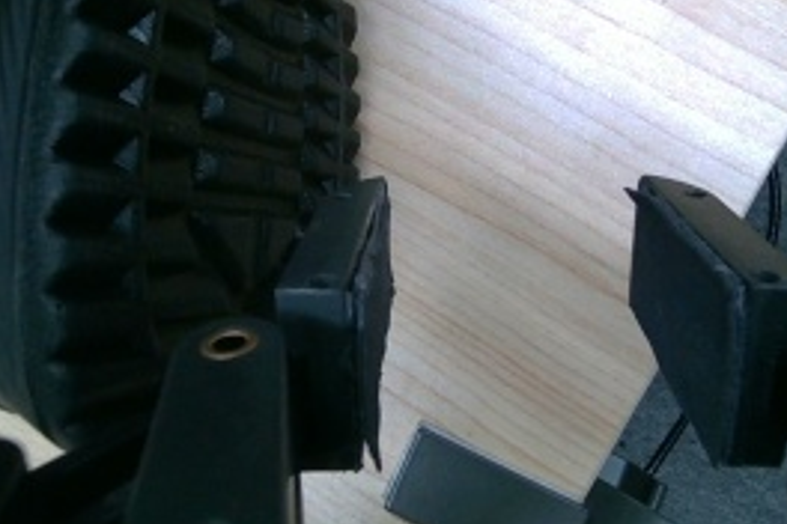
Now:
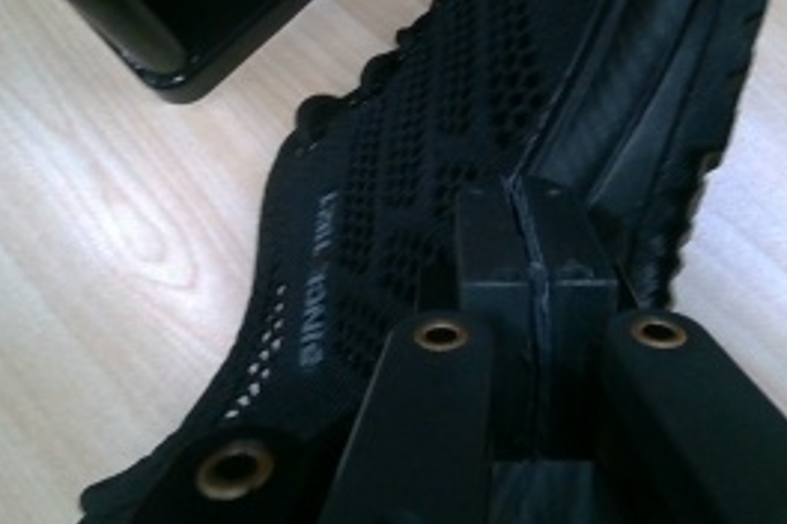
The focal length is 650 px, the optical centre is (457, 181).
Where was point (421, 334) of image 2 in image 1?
on the gripper
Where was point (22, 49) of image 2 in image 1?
out of view
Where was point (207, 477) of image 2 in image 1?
on the gripper
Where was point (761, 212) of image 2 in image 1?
out of view
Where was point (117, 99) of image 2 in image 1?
out of view
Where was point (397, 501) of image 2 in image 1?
on the gripper
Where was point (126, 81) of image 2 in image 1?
out of view
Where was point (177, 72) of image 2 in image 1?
out of view
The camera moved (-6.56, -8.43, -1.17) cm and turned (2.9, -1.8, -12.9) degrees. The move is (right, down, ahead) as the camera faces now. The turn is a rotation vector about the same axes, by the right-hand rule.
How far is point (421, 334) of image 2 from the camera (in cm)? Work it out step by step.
Same point in image 1: it moves with the camera, so can't triangulate
Depth ≈ 7.2 cm
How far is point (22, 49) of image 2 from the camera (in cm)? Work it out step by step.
Same point in image 1: out of view, so can't triangulate
Depth ≈ 22.0 cm
